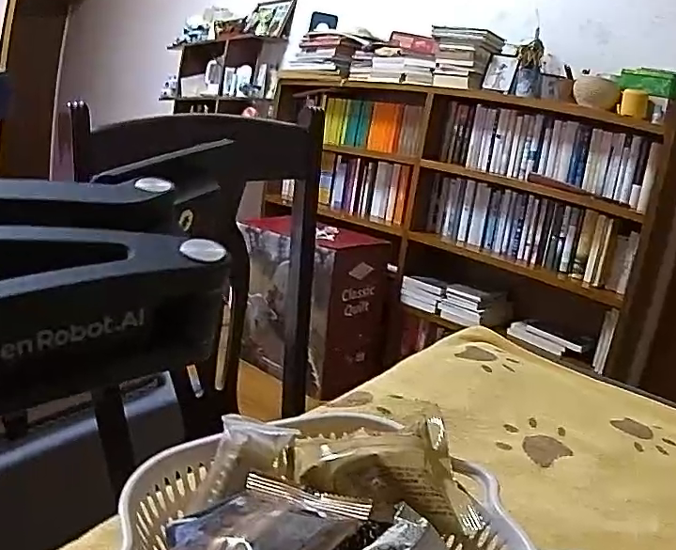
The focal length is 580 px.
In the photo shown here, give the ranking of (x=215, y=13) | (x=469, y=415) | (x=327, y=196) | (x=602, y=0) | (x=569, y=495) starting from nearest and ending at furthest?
(x=569, y=495)
(x=469, y=415)
(x=602, y=0)
(x=327, y=196)
(x=215, y=13)

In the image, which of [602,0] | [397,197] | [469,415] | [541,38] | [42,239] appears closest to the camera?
[42,239]

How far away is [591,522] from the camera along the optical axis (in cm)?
33.7

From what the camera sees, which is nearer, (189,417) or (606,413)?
(606,413)

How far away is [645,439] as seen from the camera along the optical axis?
44.3cm

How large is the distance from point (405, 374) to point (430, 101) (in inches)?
61.49

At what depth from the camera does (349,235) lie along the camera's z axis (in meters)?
2.074

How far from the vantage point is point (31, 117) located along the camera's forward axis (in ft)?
16.462

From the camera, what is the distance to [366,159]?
2.240m

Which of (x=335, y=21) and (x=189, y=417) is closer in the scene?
(x=189, y=417)

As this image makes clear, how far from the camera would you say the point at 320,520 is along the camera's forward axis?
0.715 ft

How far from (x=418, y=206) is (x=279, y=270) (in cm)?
53.4

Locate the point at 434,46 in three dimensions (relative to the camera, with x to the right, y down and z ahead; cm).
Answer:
(28.4, -80.2, 188.4)

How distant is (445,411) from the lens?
0.453 m

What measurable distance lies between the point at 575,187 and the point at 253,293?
119.8 centimetres

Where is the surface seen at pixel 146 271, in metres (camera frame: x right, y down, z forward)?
(-0.029, -0.002, 0.084)

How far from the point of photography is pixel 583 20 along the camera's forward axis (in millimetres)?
1732

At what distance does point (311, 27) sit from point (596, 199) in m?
1.492

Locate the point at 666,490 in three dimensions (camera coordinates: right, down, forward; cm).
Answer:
(25.3, 16.1, 37.3)

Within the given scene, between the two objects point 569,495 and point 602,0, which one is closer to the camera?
point 569,495

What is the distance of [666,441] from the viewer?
44.6cm

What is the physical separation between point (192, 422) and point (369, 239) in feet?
4.293

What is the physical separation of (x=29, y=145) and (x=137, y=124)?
17.526 feet
